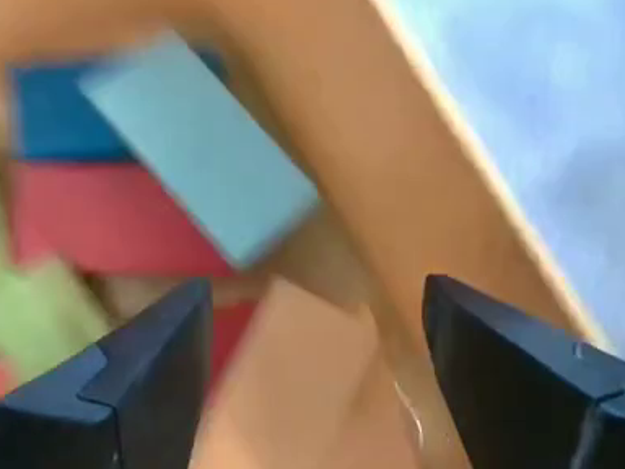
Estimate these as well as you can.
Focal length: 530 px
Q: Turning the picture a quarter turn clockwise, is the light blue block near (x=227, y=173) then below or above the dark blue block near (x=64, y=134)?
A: below
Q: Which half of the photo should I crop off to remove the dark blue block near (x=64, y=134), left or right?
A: left
